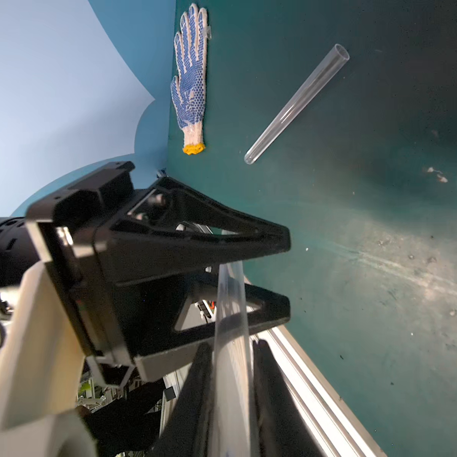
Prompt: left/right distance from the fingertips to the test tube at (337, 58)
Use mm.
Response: 87 millimetres right, more or less.

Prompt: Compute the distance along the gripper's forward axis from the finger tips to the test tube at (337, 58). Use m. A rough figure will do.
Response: Looks like 0.18 metres.

